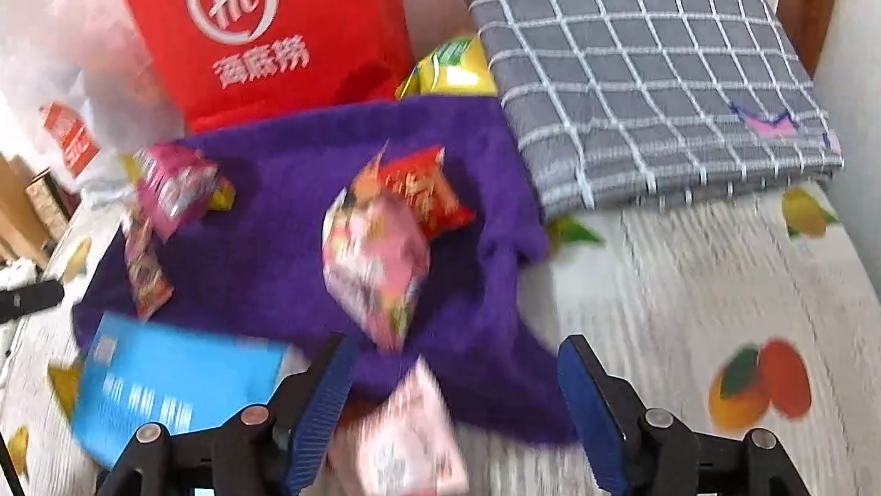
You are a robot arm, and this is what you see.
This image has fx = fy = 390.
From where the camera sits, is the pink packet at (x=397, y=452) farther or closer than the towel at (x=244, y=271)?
closer
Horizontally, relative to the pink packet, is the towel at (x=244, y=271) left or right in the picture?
left
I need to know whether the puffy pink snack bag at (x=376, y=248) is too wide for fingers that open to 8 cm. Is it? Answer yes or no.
no
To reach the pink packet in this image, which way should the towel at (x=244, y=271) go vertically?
down
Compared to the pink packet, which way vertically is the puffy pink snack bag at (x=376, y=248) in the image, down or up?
up
